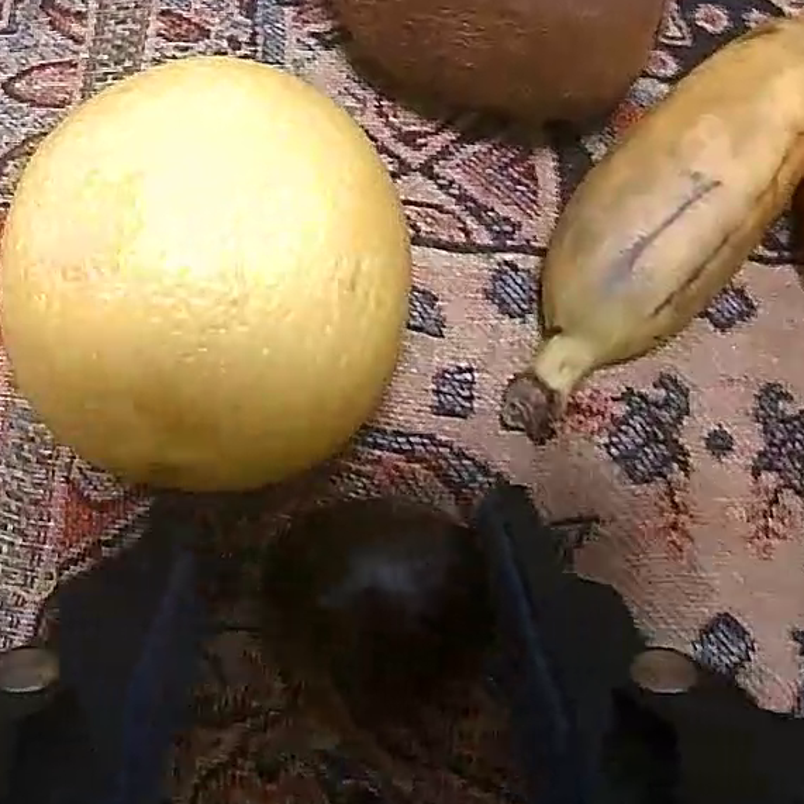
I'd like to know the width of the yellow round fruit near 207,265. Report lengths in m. It's about 0.050 m across.
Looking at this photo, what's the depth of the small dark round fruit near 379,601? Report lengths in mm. The small dark round fruit near 379,601 sits about 102 mm away.
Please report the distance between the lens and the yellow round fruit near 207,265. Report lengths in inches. Close to 3.7 in.
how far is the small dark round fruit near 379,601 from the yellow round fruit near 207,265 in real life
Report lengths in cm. Around 4.6 cm.
